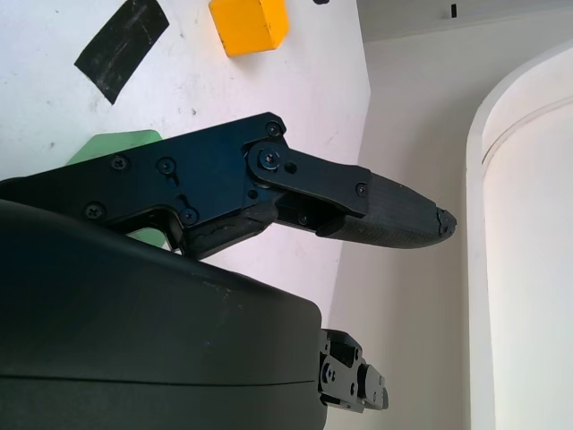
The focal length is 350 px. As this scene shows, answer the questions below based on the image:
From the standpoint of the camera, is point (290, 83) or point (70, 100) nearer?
point (70, 100)

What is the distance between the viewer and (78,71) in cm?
19.1

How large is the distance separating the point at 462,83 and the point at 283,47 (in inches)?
49.43

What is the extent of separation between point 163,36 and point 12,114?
0.126 metres

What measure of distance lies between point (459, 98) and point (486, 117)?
0.402 meters

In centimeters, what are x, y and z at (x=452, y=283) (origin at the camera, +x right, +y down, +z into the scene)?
(41.5, 17.7, 91.8)

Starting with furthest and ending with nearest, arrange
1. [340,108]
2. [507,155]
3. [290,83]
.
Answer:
[507,155] > [340,108] > [290,83]

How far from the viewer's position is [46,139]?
0.580 feet

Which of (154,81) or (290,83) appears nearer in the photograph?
(154,81)

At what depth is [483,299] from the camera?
737 mm

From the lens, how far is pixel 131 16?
0.222m

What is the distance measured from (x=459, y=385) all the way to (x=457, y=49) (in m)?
1.461

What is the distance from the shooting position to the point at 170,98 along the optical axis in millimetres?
261

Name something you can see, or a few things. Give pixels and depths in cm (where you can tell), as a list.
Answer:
- green block (111, 147)
- yellow block (249, 25): 30.3 cm

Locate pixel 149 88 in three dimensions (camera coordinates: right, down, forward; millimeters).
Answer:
(-100, -88, 240)

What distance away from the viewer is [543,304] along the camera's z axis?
2.889 ft

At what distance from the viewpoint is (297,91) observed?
1.706 ft

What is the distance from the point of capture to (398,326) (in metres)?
0.886
